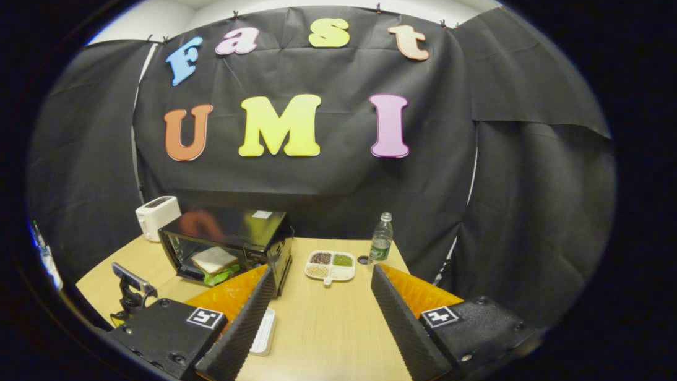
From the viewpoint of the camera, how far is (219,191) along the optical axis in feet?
2.58

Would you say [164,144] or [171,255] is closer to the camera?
[171,255]

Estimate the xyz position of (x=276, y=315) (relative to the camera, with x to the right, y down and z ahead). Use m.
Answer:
(-0.143, 0.352, 0.384)

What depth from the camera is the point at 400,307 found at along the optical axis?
8.7 centimetres

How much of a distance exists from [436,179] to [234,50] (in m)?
1.16

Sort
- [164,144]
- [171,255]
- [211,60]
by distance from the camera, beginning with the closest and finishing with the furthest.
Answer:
[171,255] → [211,60] → [164,144]

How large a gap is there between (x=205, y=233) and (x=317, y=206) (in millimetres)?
486

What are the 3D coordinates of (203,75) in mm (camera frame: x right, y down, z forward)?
(-617, -623, 618)

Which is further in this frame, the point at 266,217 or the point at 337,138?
the point at 337,138

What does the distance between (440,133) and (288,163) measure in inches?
26.03

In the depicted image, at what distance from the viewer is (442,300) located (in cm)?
8.6

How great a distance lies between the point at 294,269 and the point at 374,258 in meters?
0.25

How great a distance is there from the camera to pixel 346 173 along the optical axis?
789 millimetres

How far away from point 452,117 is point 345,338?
0.97 meters

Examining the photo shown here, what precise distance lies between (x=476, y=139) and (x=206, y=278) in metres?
1.20

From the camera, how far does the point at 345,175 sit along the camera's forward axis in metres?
0.79

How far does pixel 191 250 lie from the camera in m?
0.49

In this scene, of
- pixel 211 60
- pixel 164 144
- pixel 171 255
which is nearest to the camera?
pixel 171 255

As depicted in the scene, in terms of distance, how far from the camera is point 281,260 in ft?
1.60

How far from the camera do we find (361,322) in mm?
378

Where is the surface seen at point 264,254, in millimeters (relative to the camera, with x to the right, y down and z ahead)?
(-156, 157, 386)

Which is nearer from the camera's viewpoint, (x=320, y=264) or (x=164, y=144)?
(x=320, y=264)

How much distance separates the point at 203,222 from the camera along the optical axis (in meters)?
0.47
